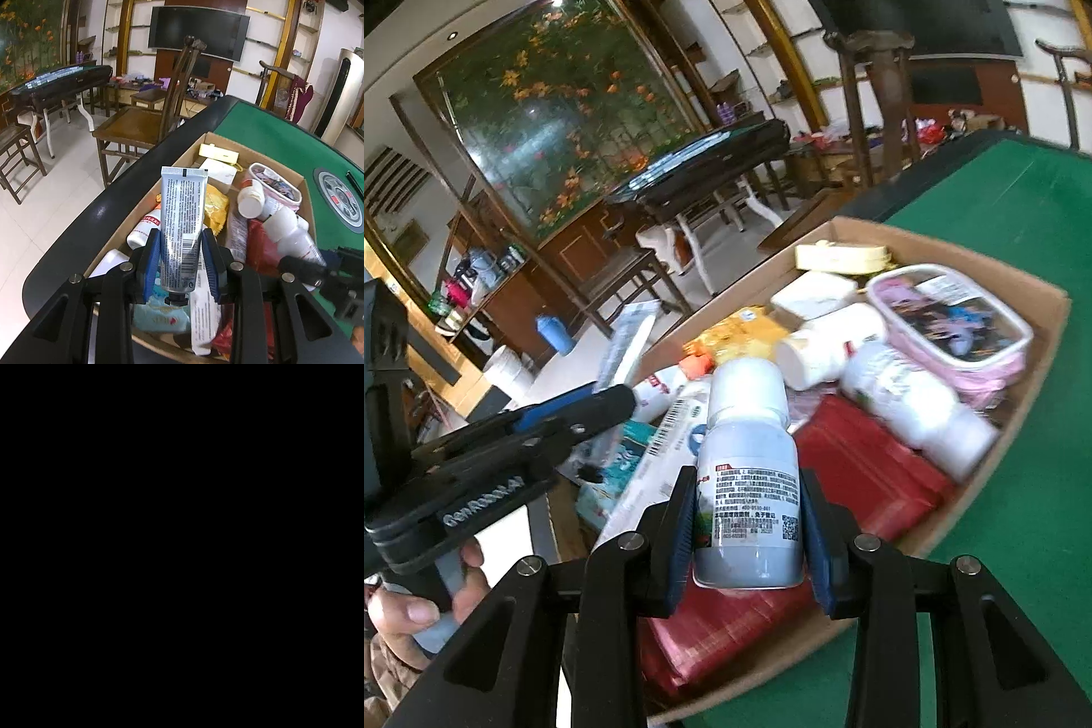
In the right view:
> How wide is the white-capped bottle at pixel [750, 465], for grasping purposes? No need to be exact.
3 cm
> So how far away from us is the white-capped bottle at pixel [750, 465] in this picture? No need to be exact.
10 cm
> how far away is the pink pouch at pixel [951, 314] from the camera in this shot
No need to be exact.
15 cm
